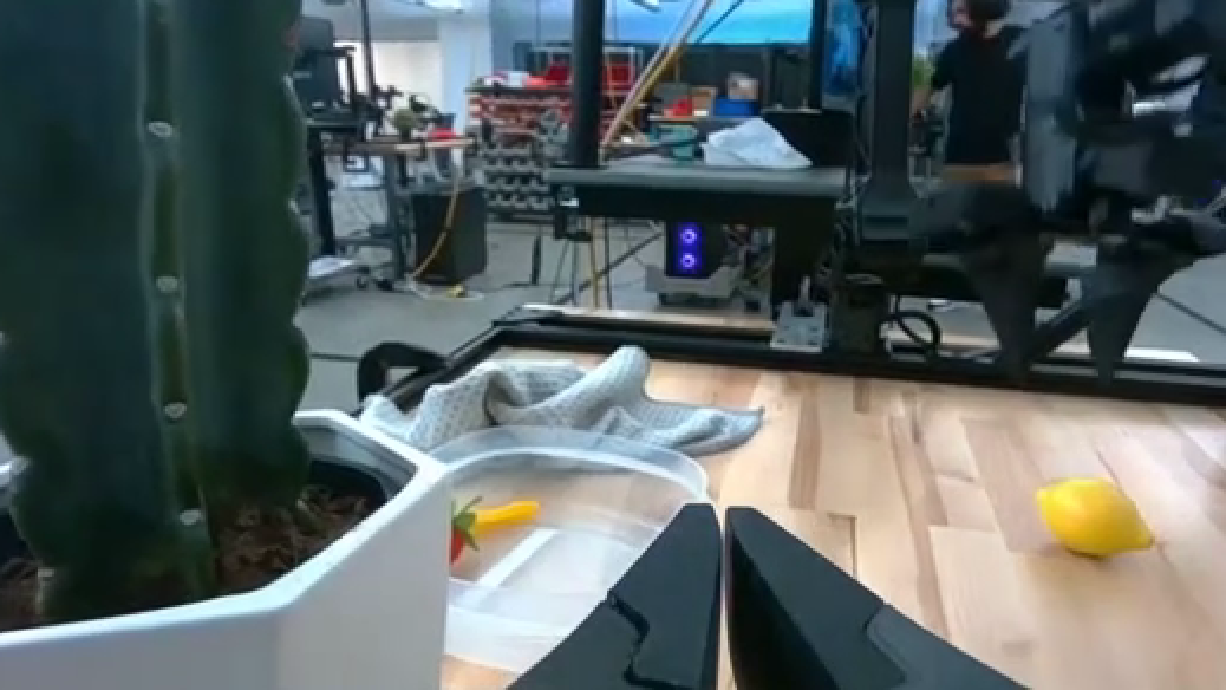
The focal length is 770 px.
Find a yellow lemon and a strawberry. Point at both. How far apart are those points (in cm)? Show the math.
Yellow lemon: pixel (1094, 518), depth ~ 46.1 cm
Strawberry: pixel (468, 539), depth ~ 46.5 cm
Difference across the image ~ 38.1 cm
Depth difference = 46.5 - 46.1 = 0.4 cm
Straight-line distance = sqrt(difference across the image**2 + depth difference**2) = sqrt(38.1**2 + 0.4**2) = 38.1 cm
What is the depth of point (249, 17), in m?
0.18
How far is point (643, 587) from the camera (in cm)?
7.8
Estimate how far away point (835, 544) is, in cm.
48.6
